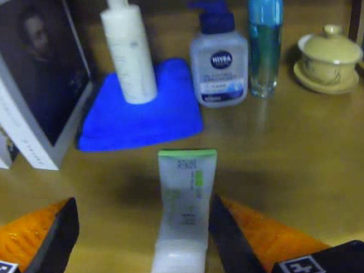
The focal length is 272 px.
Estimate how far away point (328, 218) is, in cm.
16.8
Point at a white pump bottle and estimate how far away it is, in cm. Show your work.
Location: (126, 37)
Endpoints: (105, 41), (145, 30)
Span in pixels = √((145 − 105)² + (41 − 30)²) = 41 px
Physical span ≈ 4.5 cm
Distance from the camera = focal length × physical span ÷ span in pixels = 272 × 4.5 ÷ 41 = 29.9 cm
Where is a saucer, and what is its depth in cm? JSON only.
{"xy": [331, 90], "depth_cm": 27.6}
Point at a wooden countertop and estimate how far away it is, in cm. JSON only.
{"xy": [331, 170], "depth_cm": 20.7}
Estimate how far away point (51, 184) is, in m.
0.263
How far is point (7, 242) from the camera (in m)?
0.089
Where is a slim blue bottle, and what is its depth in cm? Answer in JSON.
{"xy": [265, 40], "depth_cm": 26.3}
